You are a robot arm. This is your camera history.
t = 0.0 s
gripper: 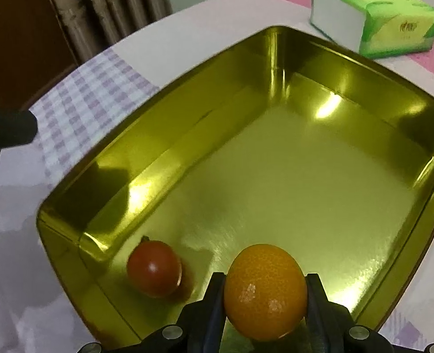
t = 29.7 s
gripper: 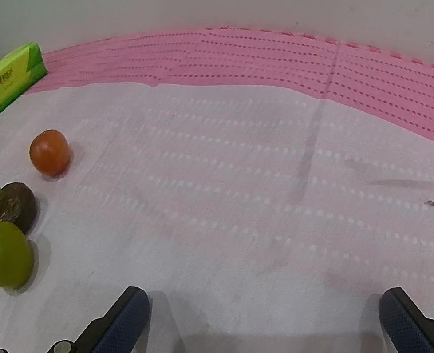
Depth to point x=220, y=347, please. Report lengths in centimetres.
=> 9
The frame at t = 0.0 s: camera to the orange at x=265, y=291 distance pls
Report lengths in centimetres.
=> 9
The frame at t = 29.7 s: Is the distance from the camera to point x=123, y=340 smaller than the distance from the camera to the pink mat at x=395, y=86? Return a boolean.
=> true
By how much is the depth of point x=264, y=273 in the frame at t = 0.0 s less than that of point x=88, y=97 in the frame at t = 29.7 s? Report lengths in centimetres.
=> 16
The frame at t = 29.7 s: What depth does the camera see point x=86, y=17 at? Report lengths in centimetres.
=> 37
